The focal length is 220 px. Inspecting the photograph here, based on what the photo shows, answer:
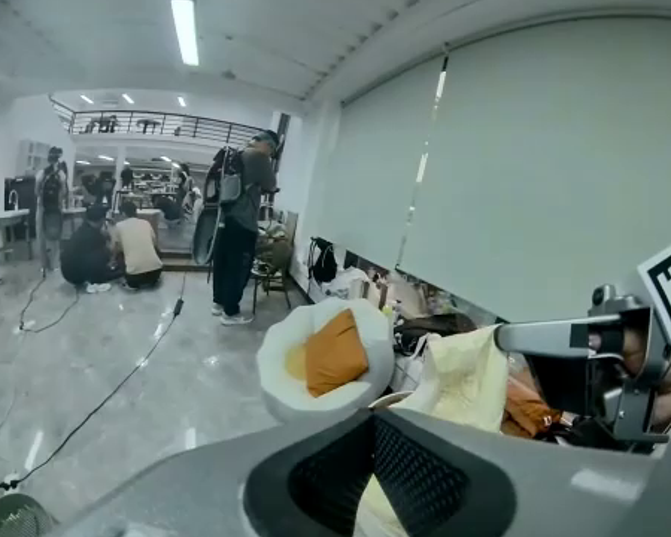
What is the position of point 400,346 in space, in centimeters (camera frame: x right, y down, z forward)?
(37.5, 46.1, 123.0)

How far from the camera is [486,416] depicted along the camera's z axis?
140 mm

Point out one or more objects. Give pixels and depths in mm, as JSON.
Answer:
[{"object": "garment", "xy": [467, 376], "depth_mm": 164}]

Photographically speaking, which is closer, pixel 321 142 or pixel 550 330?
pixel 550 330

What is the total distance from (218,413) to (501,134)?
2.152 m

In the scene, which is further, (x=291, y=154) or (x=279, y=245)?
(x=291, y=154)

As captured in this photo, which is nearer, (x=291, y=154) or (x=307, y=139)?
(x=307, y=139)

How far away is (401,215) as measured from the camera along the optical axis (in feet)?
5.317

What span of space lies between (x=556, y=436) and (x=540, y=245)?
872 millimetres

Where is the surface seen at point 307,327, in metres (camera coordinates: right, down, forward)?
(-0.201, 0.412, 1.564)

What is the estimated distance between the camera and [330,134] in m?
2.843

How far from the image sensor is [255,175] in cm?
169.6

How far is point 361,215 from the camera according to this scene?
210.3 centimetres

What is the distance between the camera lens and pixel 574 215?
2.057 ft

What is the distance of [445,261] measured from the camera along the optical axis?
1244 millimetres

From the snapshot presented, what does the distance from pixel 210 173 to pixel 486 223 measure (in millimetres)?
1923

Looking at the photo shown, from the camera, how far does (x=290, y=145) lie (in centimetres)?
407.2

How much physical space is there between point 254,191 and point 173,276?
1.917 metres
